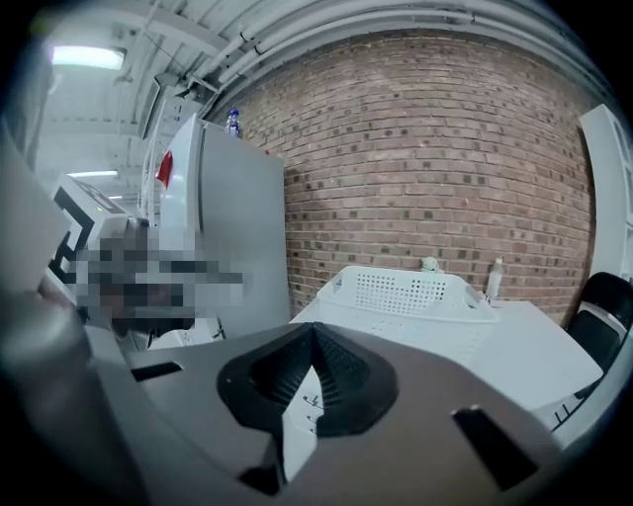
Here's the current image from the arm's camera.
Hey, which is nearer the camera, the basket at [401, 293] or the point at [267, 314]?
basket at [401, 293]

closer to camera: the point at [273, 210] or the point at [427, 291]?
point at [427, 291]

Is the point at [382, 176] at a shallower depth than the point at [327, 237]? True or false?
True

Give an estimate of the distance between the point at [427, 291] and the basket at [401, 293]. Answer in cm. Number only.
8.4

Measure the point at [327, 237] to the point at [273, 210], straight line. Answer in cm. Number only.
33.5

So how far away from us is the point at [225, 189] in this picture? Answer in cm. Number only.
50.1

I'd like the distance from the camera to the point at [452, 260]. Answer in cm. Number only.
56.7

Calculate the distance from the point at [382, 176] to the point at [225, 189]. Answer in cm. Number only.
70.3

